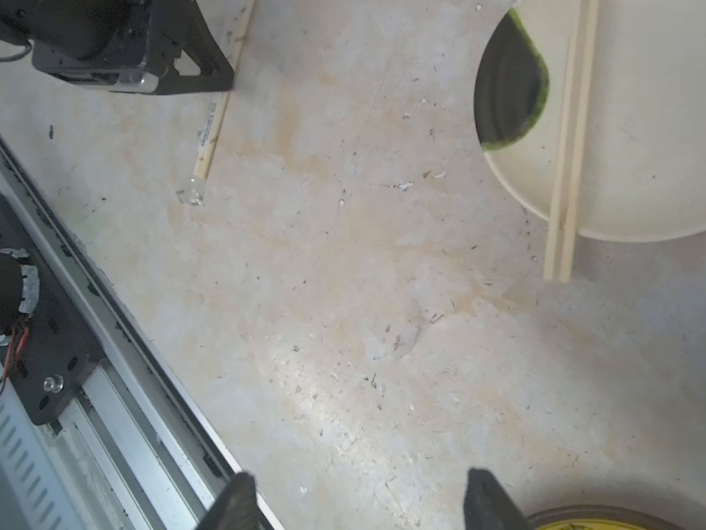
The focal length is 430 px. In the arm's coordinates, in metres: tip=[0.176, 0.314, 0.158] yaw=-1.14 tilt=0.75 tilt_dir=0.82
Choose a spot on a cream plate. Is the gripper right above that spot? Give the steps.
Cream plate: at (686, 48)
Going straight down, the gripper lands at: (455, 400)
Error right in the image ≈ 0.123 m
Error up in the image ≈ 0.166 m
Image right, in the arm's axes = (cos(yaw), sin(yaw)) = (cos(-1.14), sin(-1.14)) = (0.418, -0.909)
Image up, in the arm's axes = (-sin(yaw), cos(yaw)) = (0.909, 0.418)
Move = error right × image right + error up × image up = 0.123 × (0.418, -0.909) + 0.166 × (0.909, 0.418) = (0.202, -0.042) m
Target = tip + move = (0.176, 0.314) + (0.202, -0.042) = (0.378, 0.272) m
Length of the move = √(0.202² + (-0.042)²) = 0.206 m
Lined up (within 0.02 m)? 0.206 ≥ 0.02, so no
